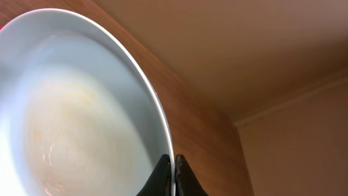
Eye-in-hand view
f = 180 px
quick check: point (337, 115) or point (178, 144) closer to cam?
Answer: Point (178, 144)
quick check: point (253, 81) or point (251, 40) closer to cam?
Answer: Point (251, 40)
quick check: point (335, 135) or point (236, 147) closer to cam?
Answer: Point (335, 135)
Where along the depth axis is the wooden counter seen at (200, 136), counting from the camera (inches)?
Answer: 22.5 in
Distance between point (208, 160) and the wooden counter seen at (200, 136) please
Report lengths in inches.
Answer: 3.0 in
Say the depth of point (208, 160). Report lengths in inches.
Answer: 21.3 in
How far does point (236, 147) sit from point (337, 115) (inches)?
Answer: 14.1 in
